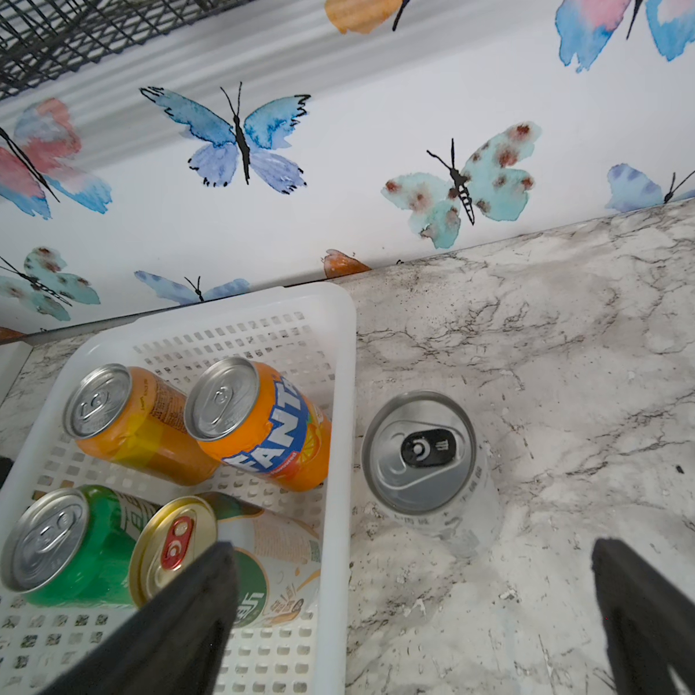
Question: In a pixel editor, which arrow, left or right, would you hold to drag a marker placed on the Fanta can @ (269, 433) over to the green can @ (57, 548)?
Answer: Left.

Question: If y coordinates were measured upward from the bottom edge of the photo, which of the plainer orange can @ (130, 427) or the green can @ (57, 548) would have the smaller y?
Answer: The green can.

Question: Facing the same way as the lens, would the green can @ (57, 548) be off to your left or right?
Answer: Left.

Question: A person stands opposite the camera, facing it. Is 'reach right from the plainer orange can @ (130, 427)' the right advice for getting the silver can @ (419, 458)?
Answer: No.

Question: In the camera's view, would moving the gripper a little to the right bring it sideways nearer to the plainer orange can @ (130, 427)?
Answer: No.

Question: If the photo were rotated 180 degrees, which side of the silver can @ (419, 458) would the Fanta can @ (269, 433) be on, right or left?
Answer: Right.

